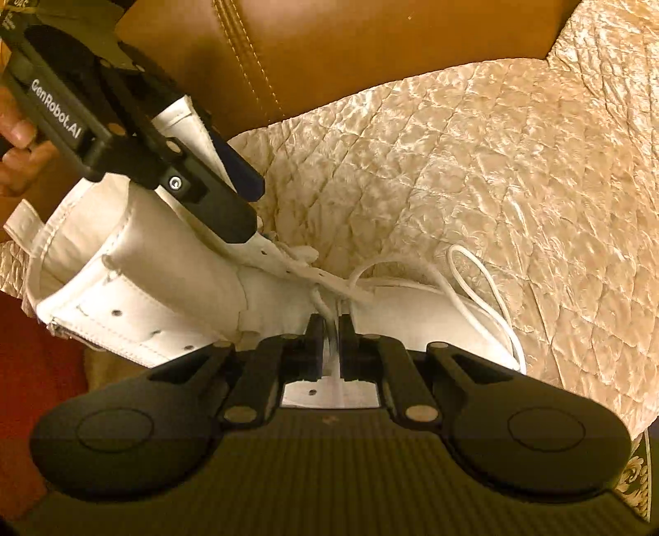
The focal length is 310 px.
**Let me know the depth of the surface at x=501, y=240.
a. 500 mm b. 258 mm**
b. 258 mm

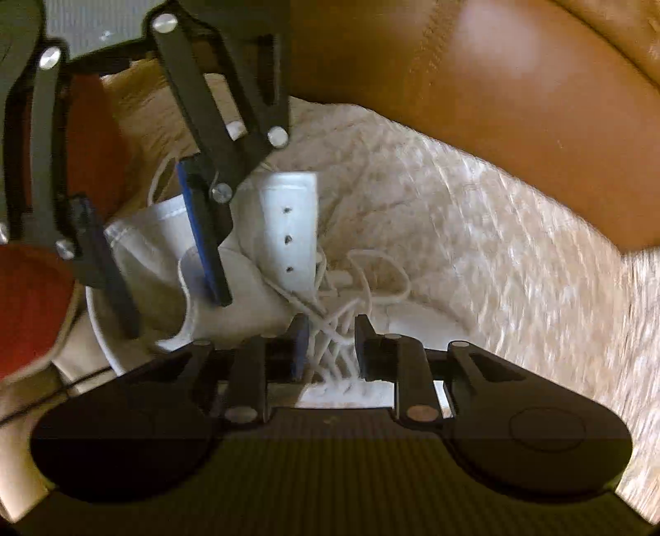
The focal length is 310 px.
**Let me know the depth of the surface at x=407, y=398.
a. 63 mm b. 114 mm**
a. 63 mm

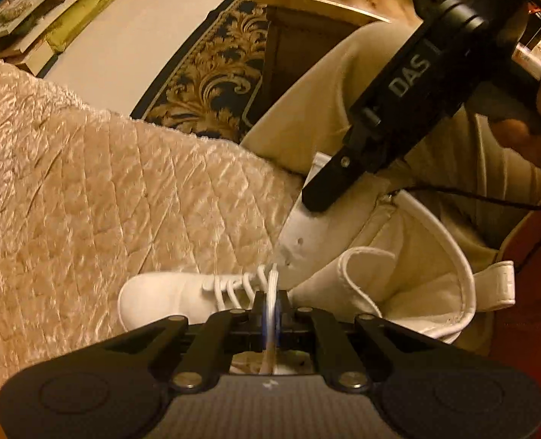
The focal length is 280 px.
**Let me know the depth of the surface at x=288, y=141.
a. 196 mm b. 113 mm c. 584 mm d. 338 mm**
d. 338 mm

